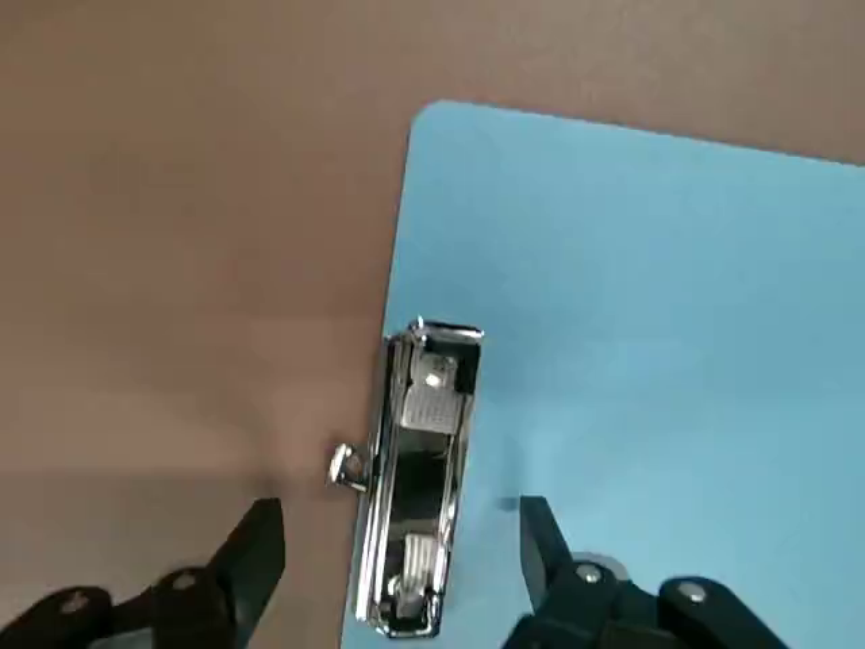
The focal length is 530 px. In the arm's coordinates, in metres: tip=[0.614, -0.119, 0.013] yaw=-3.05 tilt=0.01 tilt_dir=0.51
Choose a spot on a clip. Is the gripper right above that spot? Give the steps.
Clip: at (421, 473)
Going straight down, the gripper lands at: (406, 507)
Error right in the picture ≈ 0.005 m
Error up in the picture ≈ 0.011 m
Picture right, in the arm's axes = (cos(yaw), sin(yaw)) = (cos(-3.05), sin(-3.05)) = (-0.996, -0.091)
Picture up, in the arm's axes = (-sin(yaw), cos(yaw)) = (0.091, -0.996)
Move = error right × picture right + error up × picture up = 0.005 × (-0.996, -0.091) + 0.011 × (0.091, -0.996) = (-0.004, -0.011) m
Target = tip + move = (0.614, -0.119) + (-0.004, -0.011) = (0.610, -0.130) m
Length of the move = √((-0.004)² + (-0.011)²) = 0.012 m
Lined up (within 0.02 m)? 0.012 < 0.02, so yes
